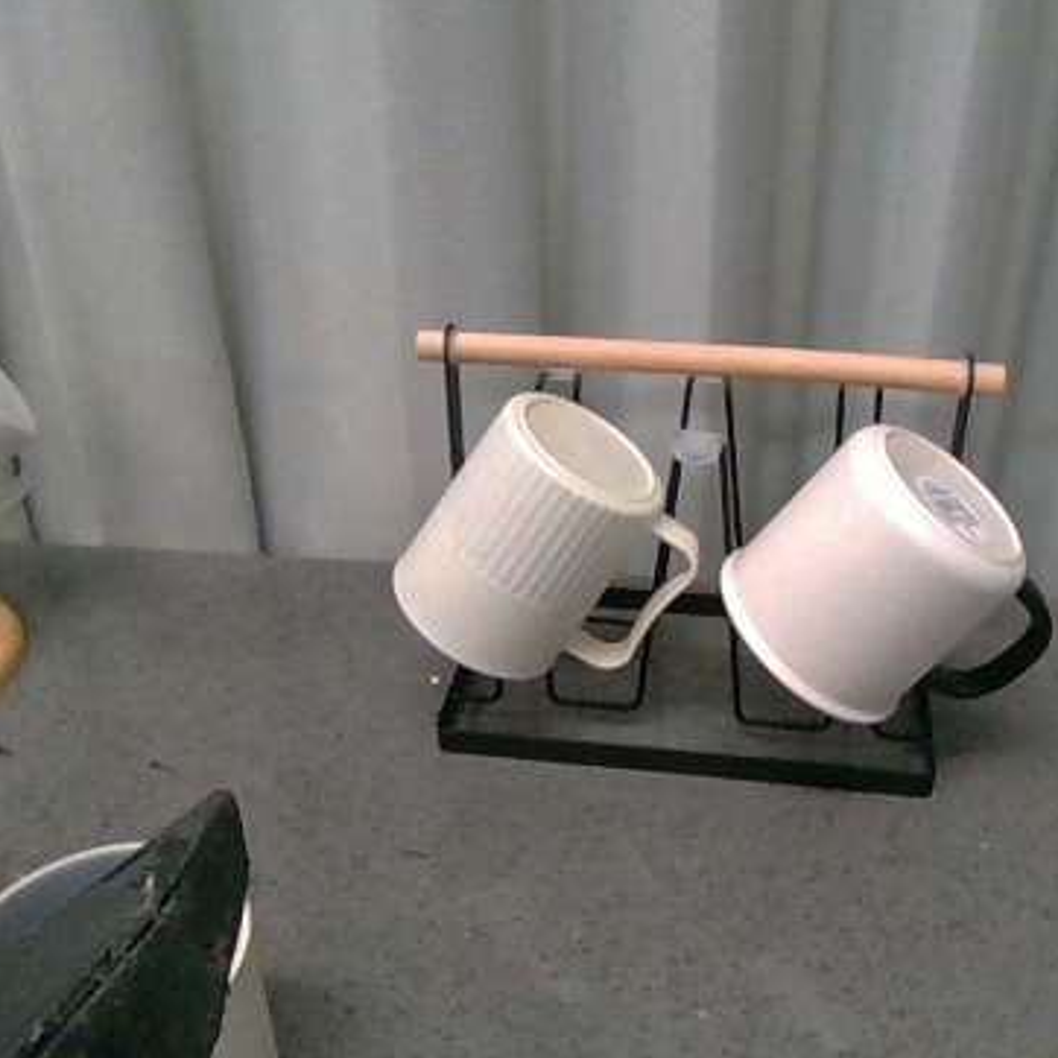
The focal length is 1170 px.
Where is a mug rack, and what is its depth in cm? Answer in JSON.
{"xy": [694, 708], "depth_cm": 56.2}
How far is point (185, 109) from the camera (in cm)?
56.9
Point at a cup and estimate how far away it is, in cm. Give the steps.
Position in the image: (556, 495)
Endpoints: (475, 668), (631, 445)
Span in the image = √((631 − 475)² + (668 − 445)²) = 272 px
Physical span ≈ 11.3 cm
Depth = focal length × physical span ÷ span in the image = 1170 × 11.3 ÷ 272 = 48.6 cm
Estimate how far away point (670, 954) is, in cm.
43.9
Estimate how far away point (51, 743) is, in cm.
54.5
